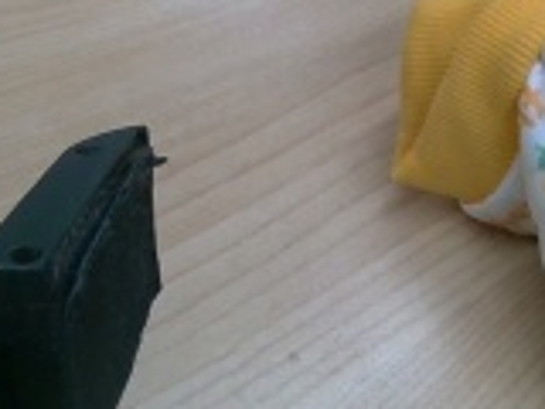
The distance between the lens and the spot at (393, 219) is 22 cm.
Judging by eye, the spot at (168, 100) is 24 cm from the camera.
The spot at (86, 28) has a depth from the camera of 25 cm.
Measured from the camera, the spot at (246, 236) is 21 cm away.
The camera is separated from the spot at (509, 369) by 20 cm.
From the viewpoint of this photo, the spot at (512, 25) is 18 cm away.
From the lens, the spot at (178, 110) is about 24 cm away.
